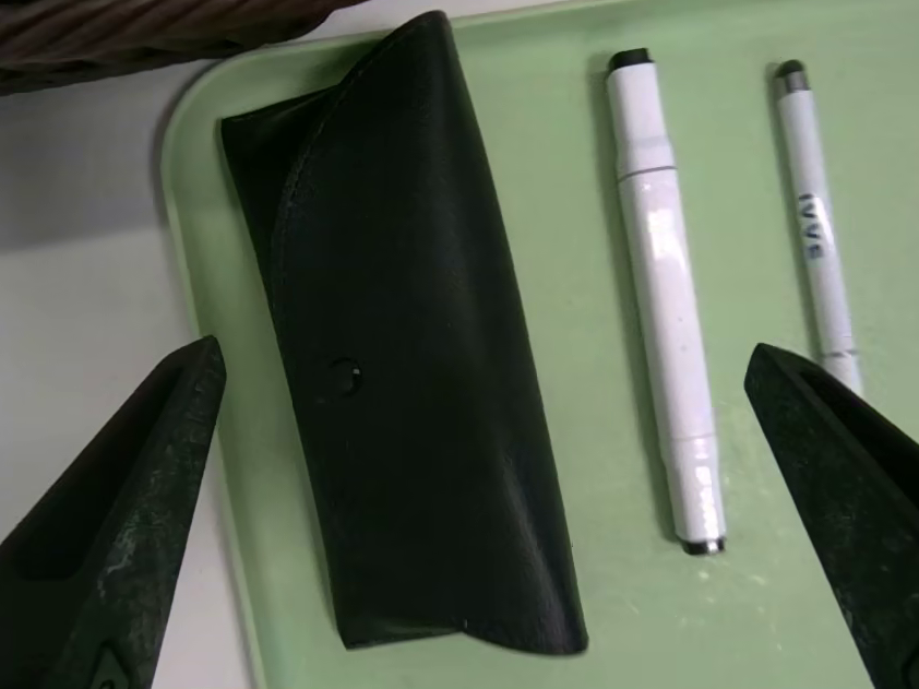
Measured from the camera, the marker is 209 mm away.
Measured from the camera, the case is 180 mm away.
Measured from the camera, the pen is 217 mm away.
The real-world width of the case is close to 65 mm.
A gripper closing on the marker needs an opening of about 17 mm.
